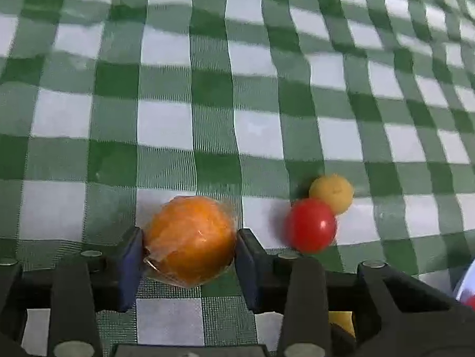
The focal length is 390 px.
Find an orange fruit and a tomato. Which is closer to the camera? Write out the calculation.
Orange fruit: pixel (191, 239), depth ≈ 13.6 cm
Tomato: pixel (311, 226), depth ≈ 20.3 cm
Compare the depths: 13.6 < 20.3
Closer to the camera: orange fruit
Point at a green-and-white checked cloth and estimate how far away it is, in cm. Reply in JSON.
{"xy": [203, 28], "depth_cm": 27.8}
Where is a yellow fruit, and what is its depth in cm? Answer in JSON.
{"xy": [333, 193], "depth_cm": 22.1}
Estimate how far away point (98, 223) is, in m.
0.192
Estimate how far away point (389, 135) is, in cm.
27.2
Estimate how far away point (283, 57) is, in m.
0.284
